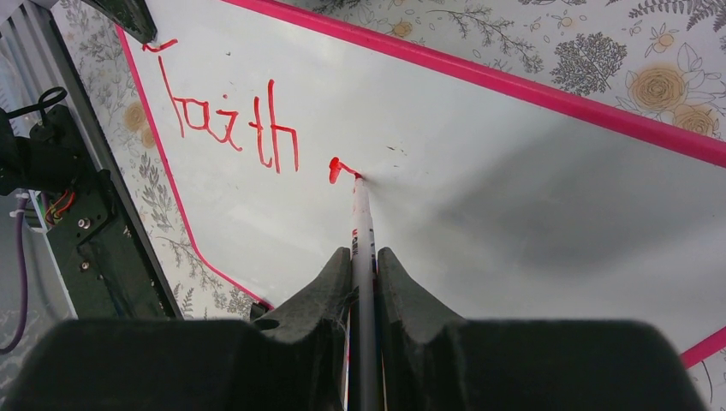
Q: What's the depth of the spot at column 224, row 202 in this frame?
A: The camera is 11.3 in from the spot at column 224, row 202.
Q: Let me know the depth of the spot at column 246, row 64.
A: Depth: 7.5 in.
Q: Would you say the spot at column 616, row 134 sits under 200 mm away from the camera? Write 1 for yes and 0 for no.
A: 1
